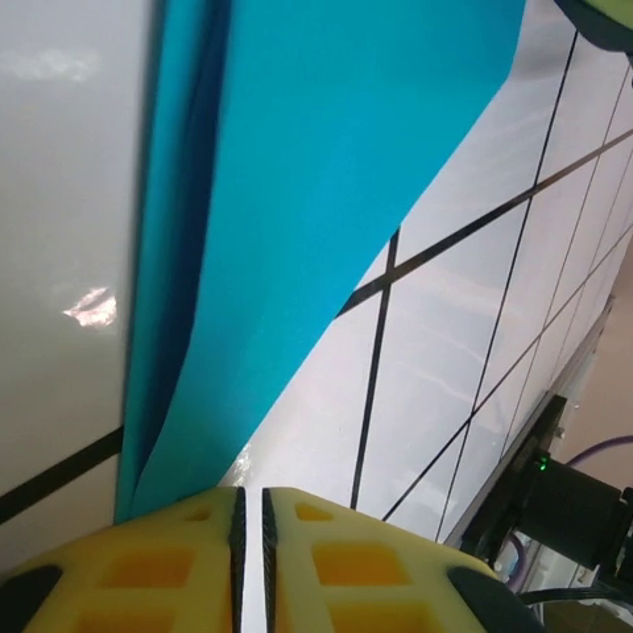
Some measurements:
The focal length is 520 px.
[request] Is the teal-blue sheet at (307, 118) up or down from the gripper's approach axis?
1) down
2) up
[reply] 2
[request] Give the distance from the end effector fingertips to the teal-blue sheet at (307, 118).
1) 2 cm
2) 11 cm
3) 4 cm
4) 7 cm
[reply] 4
